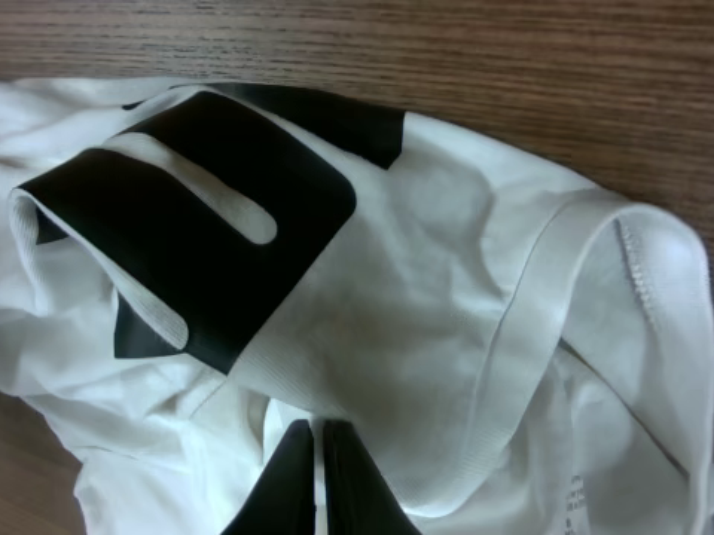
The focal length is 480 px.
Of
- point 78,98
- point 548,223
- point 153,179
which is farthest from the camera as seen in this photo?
point 78,98

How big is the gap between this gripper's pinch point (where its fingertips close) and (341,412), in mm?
25

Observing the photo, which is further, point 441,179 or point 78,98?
point 78,98

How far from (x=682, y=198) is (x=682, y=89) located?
1.05 inches

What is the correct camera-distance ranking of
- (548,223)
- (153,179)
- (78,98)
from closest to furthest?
(153,179) → (548,223) → (78,98)

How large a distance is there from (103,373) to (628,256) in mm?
189

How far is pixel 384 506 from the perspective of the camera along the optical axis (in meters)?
0.06

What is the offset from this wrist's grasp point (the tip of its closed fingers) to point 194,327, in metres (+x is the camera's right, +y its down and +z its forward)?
(-0.028, -0.022, 0.005)

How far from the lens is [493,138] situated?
0.442 feet

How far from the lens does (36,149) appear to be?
0.611 ft

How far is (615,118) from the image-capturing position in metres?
0.13

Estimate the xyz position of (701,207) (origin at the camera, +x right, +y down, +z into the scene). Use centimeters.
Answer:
(8.7, -1.5, 12.6)

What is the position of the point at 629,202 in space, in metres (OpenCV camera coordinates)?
(0.067, -0.016, 0.122)

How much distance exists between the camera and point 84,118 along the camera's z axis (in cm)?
17.3

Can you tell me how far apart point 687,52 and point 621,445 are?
104 mm

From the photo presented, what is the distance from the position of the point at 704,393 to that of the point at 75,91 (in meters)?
0.22

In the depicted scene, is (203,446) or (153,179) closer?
(153,179)

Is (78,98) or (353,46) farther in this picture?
(78,98)

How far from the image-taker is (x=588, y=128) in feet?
0.42

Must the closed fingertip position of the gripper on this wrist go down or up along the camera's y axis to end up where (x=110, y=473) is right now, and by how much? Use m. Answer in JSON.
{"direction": "down", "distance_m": 0.061}

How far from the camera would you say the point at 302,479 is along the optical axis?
68mm

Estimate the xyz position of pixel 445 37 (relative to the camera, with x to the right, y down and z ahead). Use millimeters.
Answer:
(24, -63, 133)

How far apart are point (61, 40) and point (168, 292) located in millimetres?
133

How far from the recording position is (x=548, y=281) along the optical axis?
12.8cm

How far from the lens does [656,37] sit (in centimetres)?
11.9

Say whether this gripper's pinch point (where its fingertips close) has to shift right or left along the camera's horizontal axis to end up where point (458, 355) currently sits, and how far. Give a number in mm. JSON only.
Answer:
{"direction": "right", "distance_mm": 34}
